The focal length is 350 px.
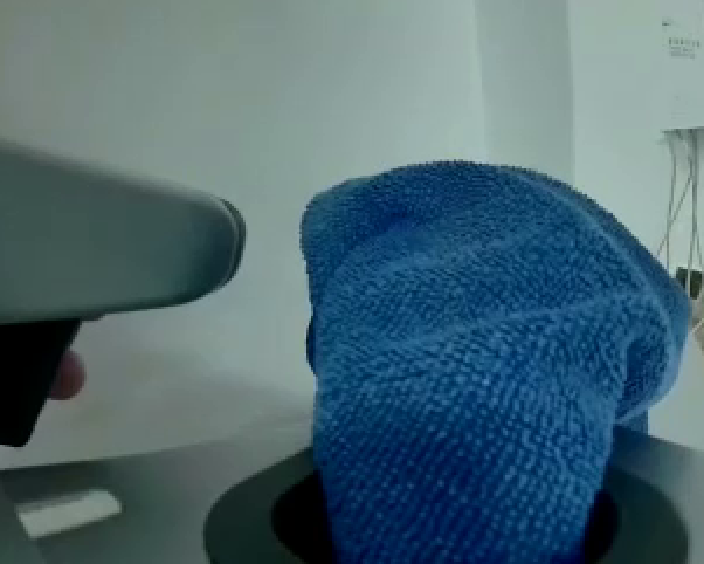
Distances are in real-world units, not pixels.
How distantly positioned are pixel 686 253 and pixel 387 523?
3.102ft

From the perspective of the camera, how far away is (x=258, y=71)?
0.251 metres

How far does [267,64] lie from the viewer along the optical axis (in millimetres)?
252

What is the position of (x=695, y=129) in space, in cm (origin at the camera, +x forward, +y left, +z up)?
(41.6, -62.9, 28.0)

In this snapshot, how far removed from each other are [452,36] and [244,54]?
0.684 feet

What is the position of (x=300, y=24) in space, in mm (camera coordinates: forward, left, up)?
(250, 53, 203)

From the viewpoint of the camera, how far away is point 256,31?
239 mm

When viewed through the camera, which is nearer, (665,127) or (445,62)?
(445,62)

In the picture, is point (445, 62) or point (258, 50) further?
point (445, 62)

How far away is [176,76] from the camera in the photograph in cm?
23.0

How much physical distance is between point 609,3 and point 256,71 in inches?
16.42

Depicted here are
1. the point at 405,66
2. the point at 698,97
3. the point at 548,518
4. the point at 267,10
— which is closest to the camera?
the point at 548,518

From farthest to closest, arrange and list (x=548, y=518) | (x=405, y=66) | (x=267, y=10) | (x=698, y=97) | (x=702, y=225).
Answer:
1. (x=702, y=225)
2. (x=698, y=97)
3. (x=405, y=66)
4. (x=267, y=10)
5. (x=548, y=518)

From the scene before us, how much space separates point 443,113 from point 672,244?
2.079 ft

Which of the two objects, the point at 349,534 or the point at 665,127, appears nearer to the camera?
the point at 349,534

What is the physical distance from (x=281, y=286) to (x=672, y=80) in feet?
2.175

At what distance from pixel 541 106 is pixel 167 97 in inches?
12.63

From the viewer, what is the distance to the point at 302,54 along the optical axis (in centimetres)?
26.0

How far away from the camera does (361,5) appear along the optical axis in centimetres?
26.1

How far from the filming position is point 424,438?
0.057m

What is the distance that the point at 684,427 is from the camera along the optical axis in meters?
0.140

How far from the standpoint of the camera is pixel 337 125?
29.3cm

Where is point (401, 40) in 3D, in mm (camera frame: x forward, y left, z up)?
(286, -35, 224)
